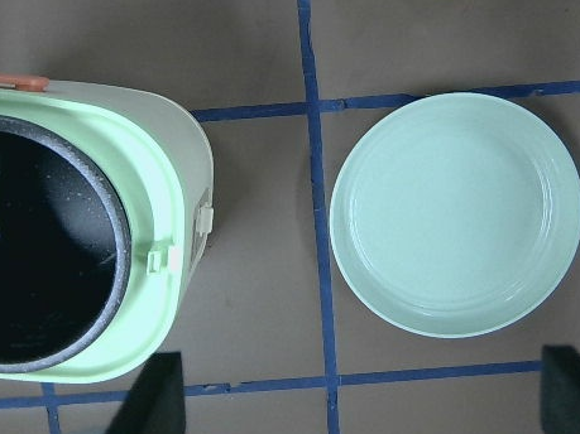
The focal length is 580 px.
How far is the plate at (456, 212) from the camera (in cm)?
48.3
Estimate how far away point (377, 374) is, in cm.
51.1
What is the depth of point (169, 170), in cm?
31.8
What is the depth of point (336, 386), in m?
0.513
